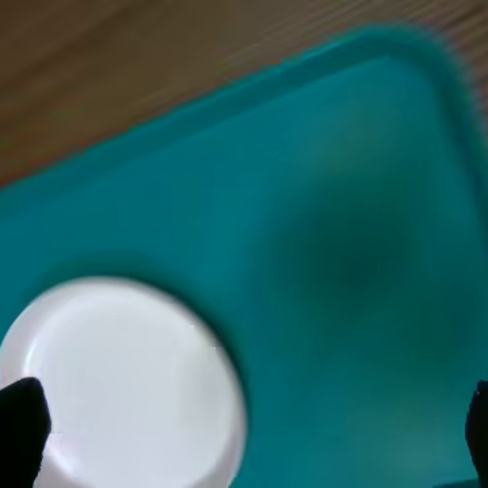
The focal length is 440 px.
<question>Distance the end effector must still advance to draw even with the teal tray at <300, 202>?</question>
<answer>about 19.5 cm</answer>
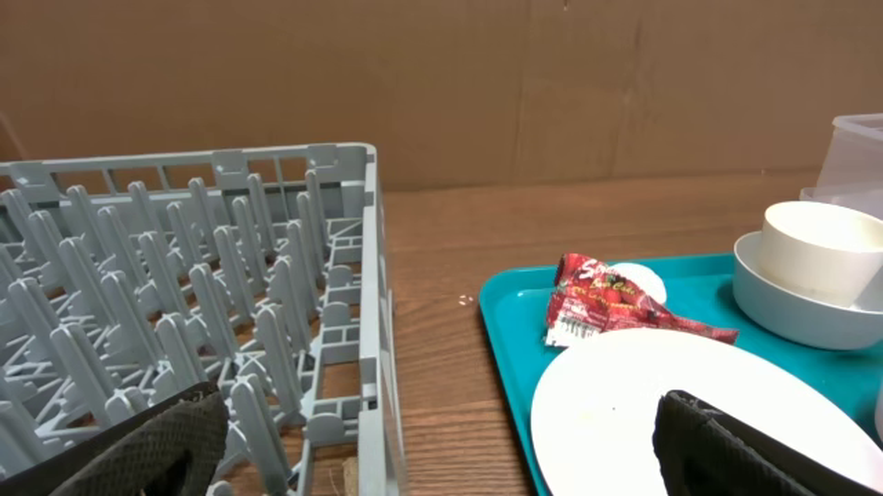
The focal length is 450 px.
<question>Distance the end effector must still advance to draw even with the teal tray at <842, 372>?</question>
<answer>about 17.5 cm</answer>
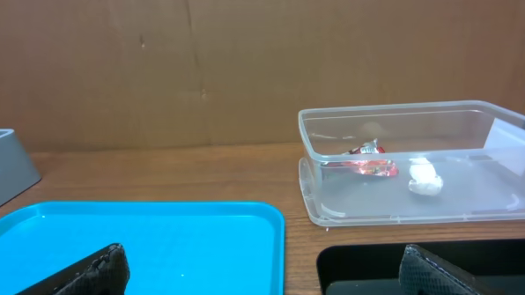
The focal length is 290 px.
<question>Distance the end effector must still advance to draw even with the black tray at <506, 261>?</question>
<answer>about 14.6 cm</answer>
